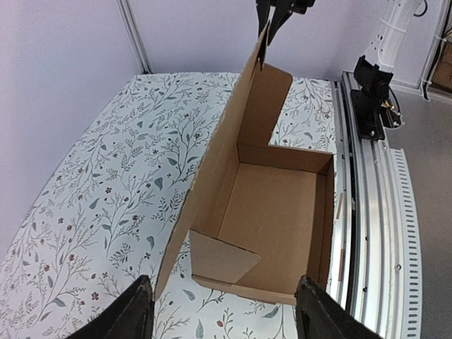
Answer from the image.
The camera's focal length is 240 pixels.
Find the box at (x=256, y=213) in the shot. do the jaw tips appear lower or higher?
Lower.

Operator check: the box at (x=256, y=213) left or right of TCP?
Right.

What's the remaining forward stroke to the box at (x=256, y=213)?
11 inches.

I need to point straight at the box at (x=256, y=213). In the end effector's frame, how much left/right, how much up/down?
2 inches right, then 7 inches down.

